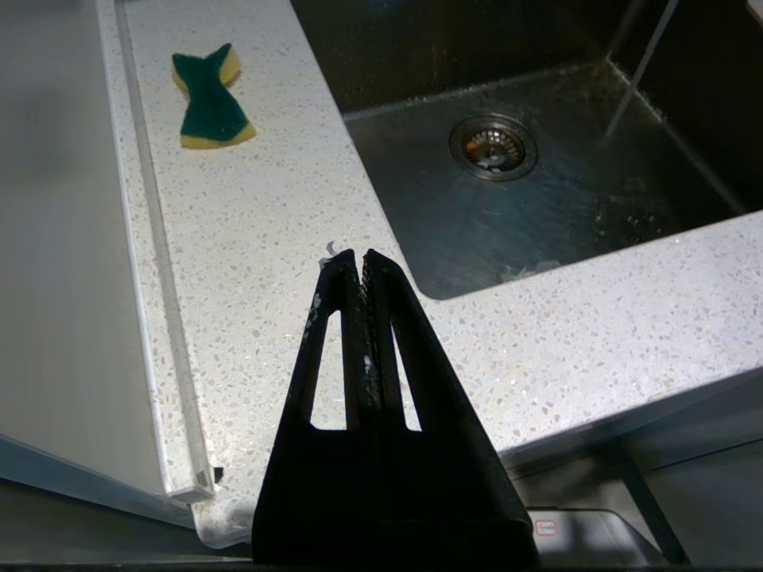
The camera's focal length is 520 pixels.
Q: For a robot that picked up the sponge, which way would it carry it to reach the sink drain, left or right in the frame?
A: right
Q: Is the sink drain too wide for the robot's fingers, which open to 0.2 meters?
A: no
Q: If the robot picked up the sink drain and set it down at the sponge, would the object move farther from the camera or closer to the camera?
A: closer
